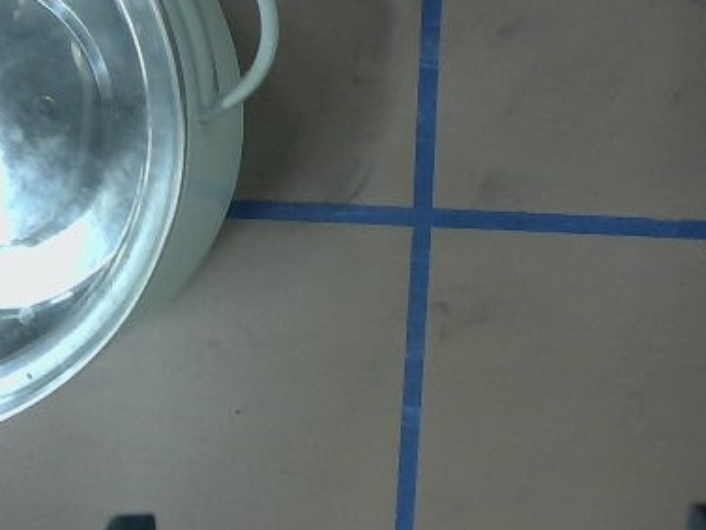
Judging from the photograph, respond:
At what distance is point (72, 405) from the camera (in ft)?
1.56

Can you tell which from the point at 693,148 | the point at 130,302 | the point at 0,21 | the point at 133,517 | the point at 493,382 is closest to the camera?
the point at 133,517

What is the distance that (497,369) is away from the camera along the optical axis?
0.46m

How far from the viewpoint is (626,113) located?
0.43 m

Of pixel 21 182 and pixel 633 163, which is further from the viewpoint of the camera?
pixel 633 163

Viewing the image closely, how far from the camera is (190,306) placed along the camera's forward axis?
0.46m

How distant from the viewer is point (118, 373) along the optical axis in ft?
1.54

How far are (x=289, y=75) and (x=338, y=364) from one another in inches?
6.04

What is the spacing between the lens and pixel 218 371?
467 mm

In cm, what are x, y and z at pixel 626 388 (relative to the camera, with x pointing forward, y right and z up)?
(46.2, 14.4, -6.5)

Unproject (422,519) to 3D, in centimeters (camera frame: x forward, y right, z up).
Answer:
(48.1, 3.8, -13.8)

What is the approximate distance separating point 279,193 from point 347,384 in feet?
0.35

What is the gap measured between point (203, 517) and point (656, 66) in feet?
1.11

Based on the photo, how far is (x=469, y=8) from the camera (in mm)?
424

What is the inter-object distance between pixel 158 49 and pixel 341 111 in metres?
0.15

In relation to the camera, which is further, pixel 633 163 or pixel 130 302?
pixel 633 163

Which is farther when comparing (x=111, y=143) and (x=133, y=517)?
(x=111, y=143)

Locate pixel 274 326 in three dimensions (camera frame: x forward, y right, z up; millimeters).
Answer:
(461, -42, -32)

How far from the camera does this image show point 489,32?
0.43 meters

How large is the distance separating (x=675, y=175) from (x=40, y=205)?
0.31 m

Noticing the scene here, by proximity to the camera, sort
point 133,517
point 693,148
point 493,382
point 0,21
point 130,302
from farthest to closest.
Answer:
point 493,382 → point 693,148 → point 0,21 → point 130,302 → point 133,517

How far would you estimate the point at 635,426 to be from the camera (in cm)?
46.6

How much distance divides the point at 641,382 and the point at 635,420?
21 mm
